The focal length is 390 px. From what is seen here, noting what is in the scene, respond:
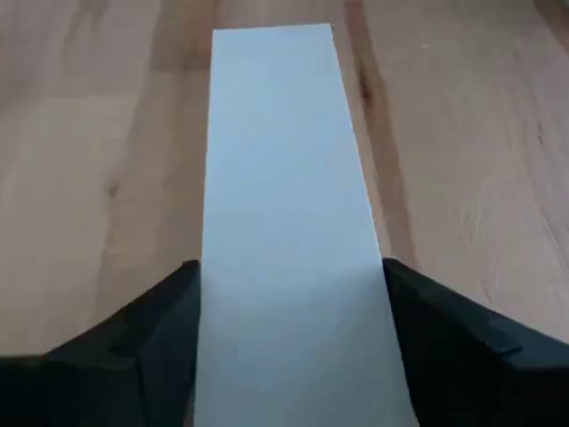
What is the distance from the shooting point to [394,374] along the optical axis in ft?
0.27

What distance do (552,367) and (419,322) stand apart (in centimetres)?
3.0

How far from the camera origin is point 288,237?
97 millimetres

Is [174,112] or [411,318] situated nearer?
[411,318]

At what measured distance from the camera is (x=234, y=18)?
160 millimetres

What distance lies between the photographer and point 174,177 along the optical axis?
113mm

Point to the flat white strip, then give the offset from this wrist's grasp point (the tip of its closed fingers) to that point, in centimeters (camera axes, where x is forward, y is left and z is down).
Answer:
[282,214], offset (-0.9, 0.4, -1.9)

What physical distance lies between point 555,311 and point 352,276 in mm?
51

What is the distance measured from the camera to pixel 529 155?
0.12 meters

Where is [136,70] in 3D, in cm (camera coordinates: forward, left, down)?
(14.5, 5.7, -5.5)

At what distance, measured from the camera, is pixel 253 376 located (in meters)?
0.08

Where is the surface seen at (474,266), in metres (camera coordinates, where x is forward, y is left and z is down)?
(0.104, -0.050, 0.014)

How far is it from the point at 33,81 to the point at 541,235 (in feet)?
0.59

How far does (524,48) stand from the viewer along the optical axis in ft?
0.48

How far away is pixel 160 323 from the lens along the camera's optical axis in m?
0.07

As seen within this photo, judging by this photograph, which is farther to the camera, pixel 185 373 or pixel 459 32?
pixel 459 32

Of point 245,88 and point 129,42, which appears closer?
point 245,88

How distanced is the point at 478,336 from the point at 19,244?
11.4 centimetres
